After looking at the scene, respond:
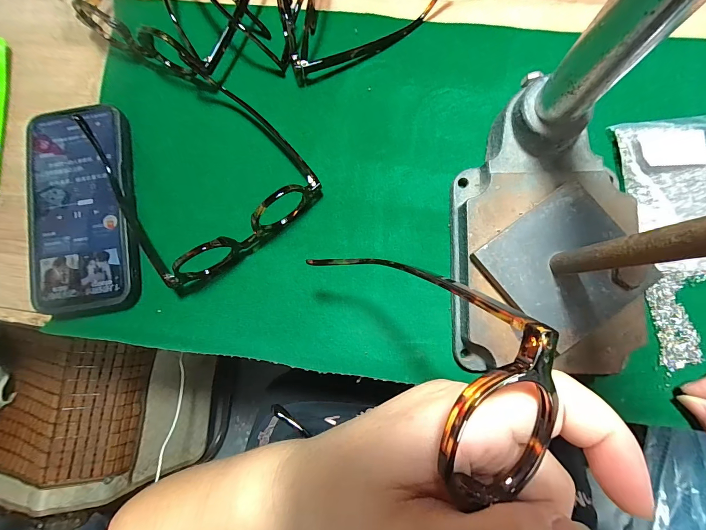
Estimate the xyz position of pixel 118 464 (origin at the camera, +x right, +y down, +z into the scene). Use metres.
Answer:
(-0.504, 0.427, 0.694)

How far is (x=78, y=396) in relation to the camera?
66.0 cm

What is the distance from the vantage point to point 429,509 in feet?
0.310

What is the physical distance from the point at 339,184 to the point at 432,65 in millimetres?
123

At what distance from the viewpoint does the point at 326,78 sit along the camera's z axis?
10.65 inches

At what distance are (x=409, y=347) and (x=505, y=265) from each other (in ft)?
0.294

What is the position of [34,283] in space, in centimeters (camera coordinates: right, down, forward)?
(-25.0, 1.5, 25.3)

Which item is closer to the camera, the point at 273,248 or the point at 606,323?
the point at 606,323

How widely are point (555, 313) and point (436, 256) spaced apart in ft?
0.279

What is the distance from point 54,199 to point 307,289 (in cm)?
21.8

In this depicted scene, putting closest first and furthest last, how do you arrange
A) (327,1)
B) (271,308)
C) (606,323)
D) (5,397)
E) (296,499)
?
(296,499), (606,323), (271,308), (327,1), (5,397)

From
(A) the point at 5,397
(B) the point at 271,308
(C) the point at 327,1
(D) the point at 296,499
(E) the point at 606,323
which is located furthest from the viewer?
(A) the point at 5,397

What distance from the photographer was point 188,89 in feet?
0.924

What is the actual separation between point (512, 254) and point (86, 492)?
93.2cm

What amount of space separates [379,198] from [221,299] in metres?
0.149

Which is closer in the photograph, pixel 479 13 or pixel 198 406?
pixel 479 13

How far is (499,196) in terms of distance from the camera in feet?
0.714

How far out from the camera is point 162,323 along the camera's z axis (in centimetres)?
25.7

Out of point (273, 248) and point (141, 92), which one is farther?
point (141, 92)

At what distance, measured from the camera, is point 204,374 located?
0.846 metres

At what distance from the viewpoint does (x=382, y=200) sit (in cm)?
25.6

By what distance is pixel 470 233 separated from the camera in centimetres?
21.7

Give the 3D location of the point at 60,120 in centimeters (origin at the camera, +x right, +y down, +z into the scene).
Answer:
(-24.7, -12.2, 27.4)
